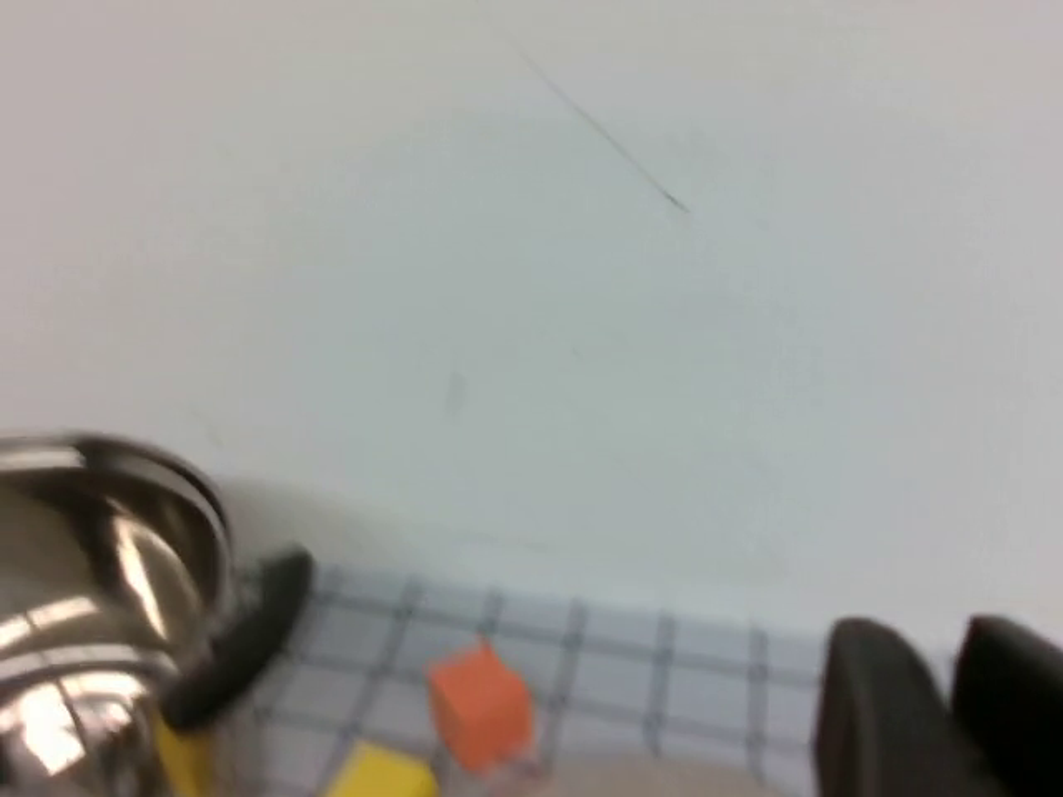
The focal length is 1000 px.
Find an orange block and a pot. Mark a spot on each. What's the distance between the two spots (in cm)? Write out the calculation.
Orange block: pixel (482, 701), depth: about 45.8 cm
Pot: pixel (130, 638), depth: about 48.7 cm
Gap across the image: about 17.2 cm
Depth gap = 48.7 - 45.8 = 2.9 cm
Total distance = sqrt(gap across the image^2 + depth gap^2) = sqrt(17.2^2 + 2.9^2) = 17.4 cm
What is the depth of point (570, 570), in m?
0.55
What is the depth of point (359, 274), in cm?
47.8
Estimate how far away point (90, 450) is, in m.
0.47
